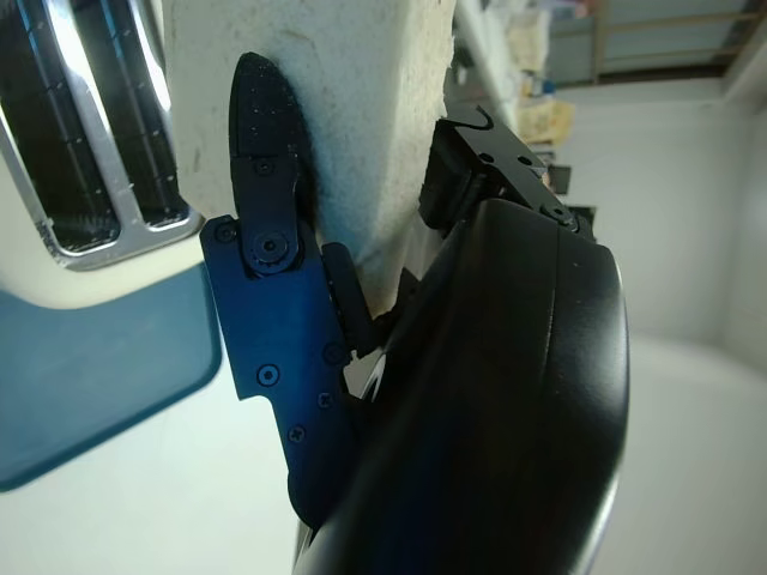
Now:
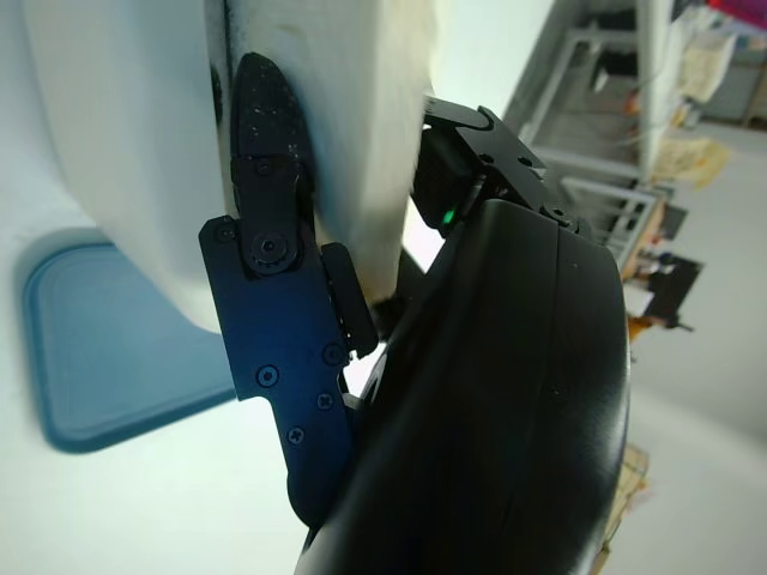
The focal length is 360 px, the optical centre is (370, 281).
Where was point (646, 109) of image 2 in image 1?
[491, 89]
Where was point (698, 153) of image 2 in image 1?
[549, 115]
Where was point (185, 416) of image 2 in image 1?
[104, 442]
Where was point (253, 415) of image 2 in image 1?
[178, 429]
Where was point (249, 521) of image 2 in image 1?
[211, 539]
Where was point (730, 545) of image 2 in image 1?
[699, 443]
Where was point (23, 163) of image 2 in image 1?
out of view
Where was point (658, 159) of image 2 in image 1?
[520, 128]
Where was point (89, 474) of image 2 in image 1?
[21, 516]
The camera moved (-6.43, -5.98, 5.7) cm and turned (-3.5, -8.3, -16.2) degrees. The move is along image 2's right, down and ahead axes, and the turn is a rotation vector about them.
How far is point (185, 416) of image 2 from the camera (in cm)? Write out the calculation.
Match in image 1: (104, 442)
Lens distortion: small
Without the rotation = (104, 442) rotated by (3.5, 8.3, 16.2) degrees = (154, 339)
Parallax in y = 339 - 416 = -77 px
Pixels from centre = 339 - 281 = 58 px
Depth = (focal length * move down - pixels from centre * move ahead) / parallax = (360 * (-5.98) - 58 * 5.7) / (-77) = (-2152.8 - 330.6) / (-77) = -2483.4 / (-77) = 32.3 cm
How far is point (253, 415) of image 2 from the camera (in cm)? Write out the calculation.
Match in image 1: (178, 429)
Lens distortion: small
Without the rotation = (178, 429) rotated by (3.5, 8.3, 16.2) degrees = (216, 348)
Parallax in y = 348 - 415 = -67 px
Pixels from centre = 348 - 281 = 67 px
Depth = (focal length * move down - pixels from centre * move ahead) / parallax = (360 * (-5.98) - 67 * 5.7) / (-67) = (-2152.8 - 381.9) / (-67) = -2534.7 / (-67) = 37.8 cm
